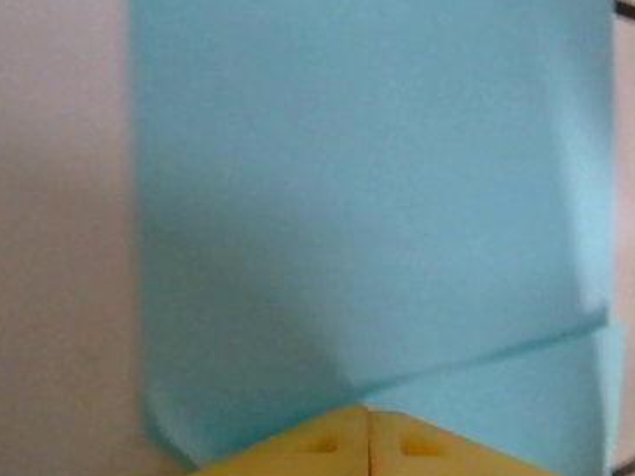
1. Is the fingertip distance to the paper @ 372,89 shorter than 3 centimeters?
No
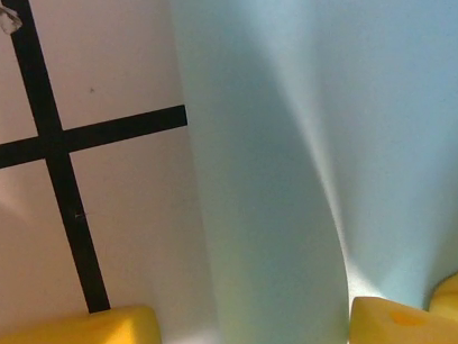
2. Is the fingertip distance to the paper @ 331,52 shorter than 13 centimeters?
Yes
